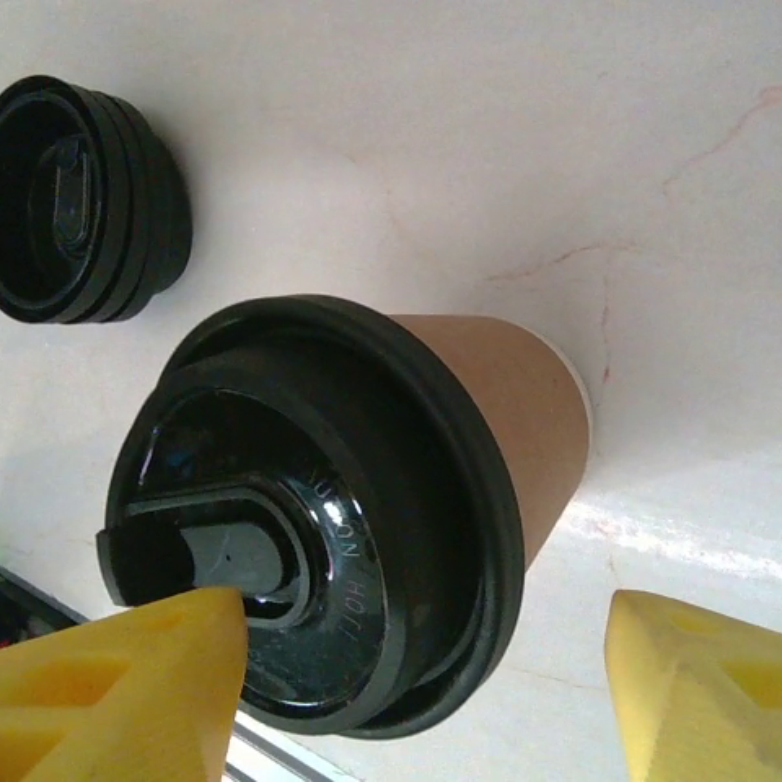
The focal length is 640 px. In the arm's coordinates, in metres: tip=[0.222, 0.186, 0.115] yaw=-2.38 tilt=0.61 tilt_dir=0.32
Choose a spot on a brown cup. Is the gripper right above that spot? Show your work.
Brown cup: pixel (530, 398)
Where the gripper would land: (450, 598)
Error right in the image ≈ -0.010 m (as if seen from straight overhead; perspective puts the point's pixel right of the landing spot)
Error up in the image ≈ 0.020 m
Image right, in the arm's axes = (cos(yaw), sin(yaw)) = (cos(-2.38), sin(-2.38)) = (-0.724, -0.690)
Image up, in the arm's axes = (-sin(yaw), cos(yaw)) = (0.690, -0.724)
Move = error right × image right + error up × image up = -0.010 × (-0.724, -0.690) + 0.020 × (0.690, -0.724) = (0.021, -0.008) m
New position = tip + move = (0.222, 0.186) + (0.021, -0.008) = (0.243, 0.178) m
Distance to move = √(0.021² + (-0.008)²) = 0.022 m
Lined up (within 0.02 m)? 0.022 ≥ 0.02, so no
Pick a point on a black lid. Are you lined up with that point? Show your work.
Black lid: pixel (310, 465)
Where the gripper would land: (450, 598)
Error right in the image ≈ -0.024 m
Error up in the image ≈ 0.019 m
Image right, in the arm's axes = (cos(yaw), sin(yaw)) = (cos(-2.38), sin(-2.38)) = (-0.724, -0.690)
Image up, in the arm's axes = (-sin(yaw), cos(yaw)) = (0.690, -0.724)
Move = error right × image right + error up × image up = -0.024 × (-0.724, -0.690) + 0.019 × (0.690, -0.724) = (0.030, 0.003) m
New position = tip + move = (0.222, 0.186) + (0.030, 0.003) = (0.252, 0.189) m
Distance to move = √(0.030² + 0.003²) = 0.030 m
Lined up (within 0.02 m)? 0.030 ≥ 0.02, so no
